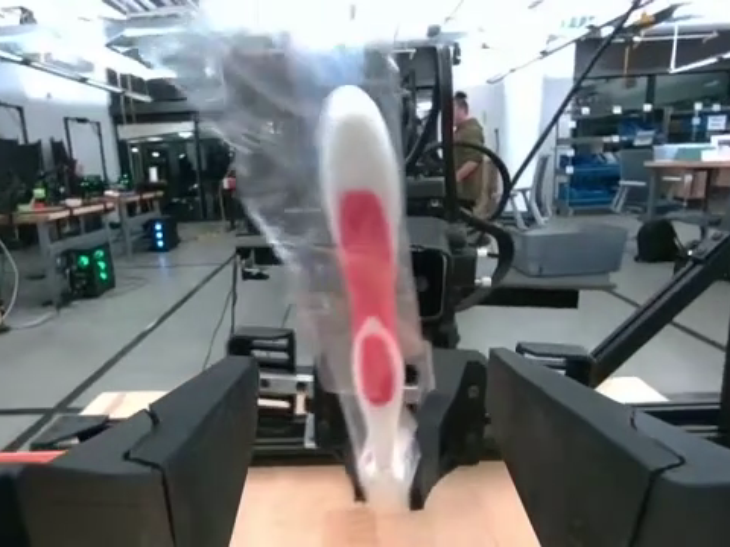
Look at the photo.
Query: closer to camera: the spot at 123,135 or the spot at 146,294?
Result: It looks like the spot at 146,294 is nearer.
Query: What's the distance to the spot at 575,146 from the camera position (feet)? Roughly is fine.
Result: About 18ft from the camera.
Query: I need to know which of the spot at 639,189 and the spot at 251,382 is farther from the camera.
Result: It would be the spot at 639,189.
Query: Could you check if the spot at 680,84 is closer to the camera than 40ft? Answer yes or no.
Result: yes
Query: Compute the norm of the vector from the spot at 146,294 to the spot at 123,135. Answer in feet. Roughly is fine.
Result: ~7ft
